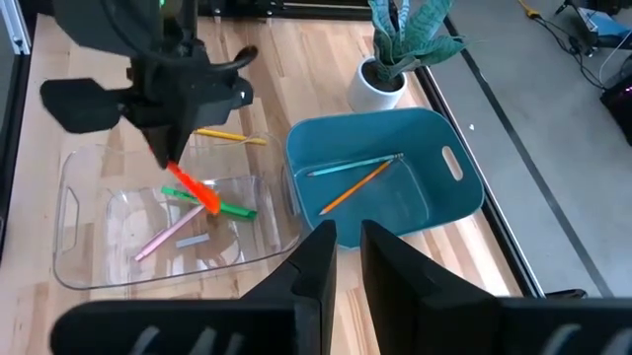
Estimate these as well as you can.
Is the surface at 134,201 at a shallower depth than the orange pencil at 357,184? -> yes
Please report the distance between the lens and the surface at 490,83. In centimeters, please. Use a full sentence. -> From the lens, the surface at 490,83 is about 222.9 centimeters away.
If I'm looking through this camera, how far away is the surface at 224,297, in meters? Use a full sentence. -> In this image, the depth of the surface at 224,297 is roughly 0.434 meters.
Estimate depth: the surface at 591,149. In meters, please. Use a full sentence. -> The estimated depth of the surface at 591,149 from the camera is 2.172 meters.
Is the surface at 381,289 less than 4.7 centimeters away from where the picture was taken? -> no
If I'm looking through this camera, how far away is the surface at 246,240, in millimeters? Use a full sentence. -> From the viewpoint of this photo, the surface at 246,240 is 475 millimeters away.
